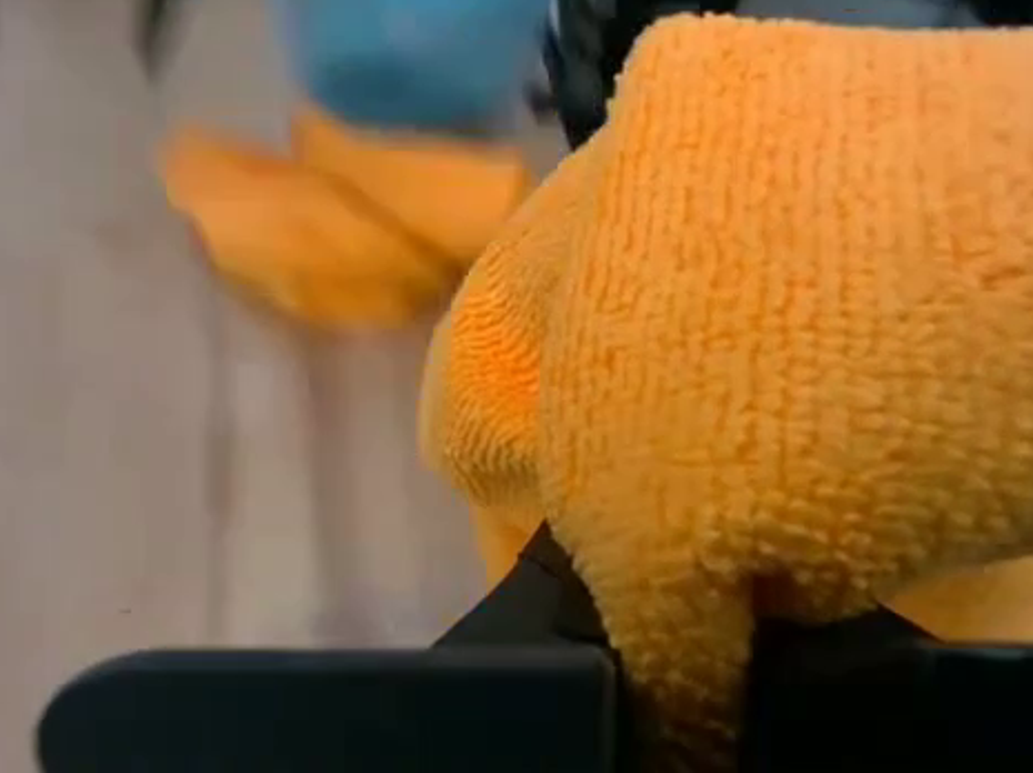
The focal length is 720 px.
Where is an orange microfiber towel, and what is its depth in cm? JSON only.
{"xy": [347, 227], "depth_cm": 38.0}
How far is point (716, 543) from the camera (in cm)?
6.3
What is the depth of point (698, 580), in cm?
6.3
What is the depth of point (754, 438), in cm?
6.5
